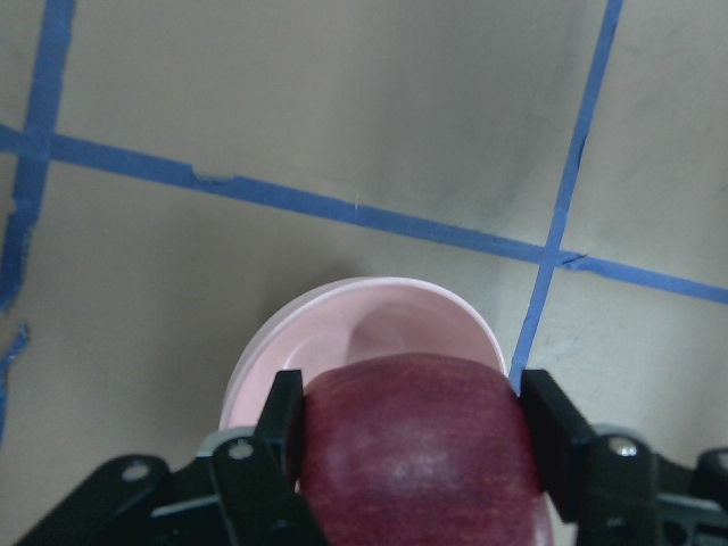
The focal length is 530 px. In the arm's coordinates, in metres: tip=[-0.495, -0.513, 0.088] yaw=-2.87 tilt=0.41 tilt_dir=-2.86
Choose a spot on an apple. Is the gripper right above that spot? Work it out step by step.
Apple: at (418, 455)
Going straight down, the gripper lands at: (411, 400)
Offset right in the image ≈ -0.012 m
Offset up in the image ≈ -0.001 m
Image right, in the arm's axes = (cos(yaw), sin(yaw)) = (cos(-2.87), sin(-2.87)) = (-0.963, -0.268)
Image up, in the arm's axes = (-sin(yaw), cos(yaw)) = (0.268, -0.963)
Move = offset right × image right + offset up × image up = -0.012 × (-0.963, -0.268) + (-0.001) × (0.268, -0.963) = (0.011, 0.004) m
Target = tip + move = (-0.495, -0.513) + (0.011, 0.004) = (-0.484, -0.509) m
Distance to move = √(0.011² + 0.004²) = 0.012 m
Lined up (within 0.02 m)? 0.012 < 0.02, so yes
